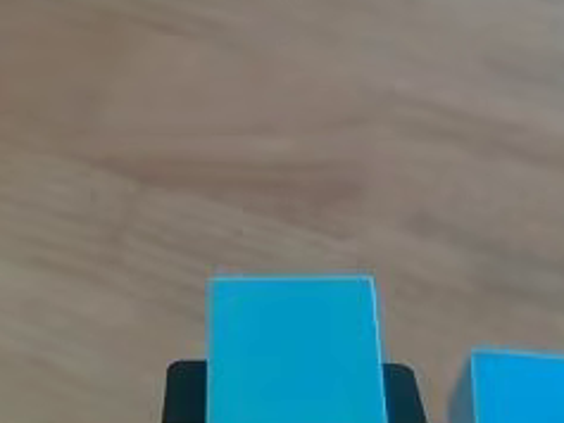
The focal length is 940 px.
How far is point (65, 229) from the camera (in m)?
0.32
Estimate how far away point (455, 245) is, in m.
0.32
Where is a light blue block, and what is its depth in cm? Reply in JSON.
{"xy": [293, 362], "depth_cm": 15.8}
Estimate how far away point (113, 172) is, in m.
0.34
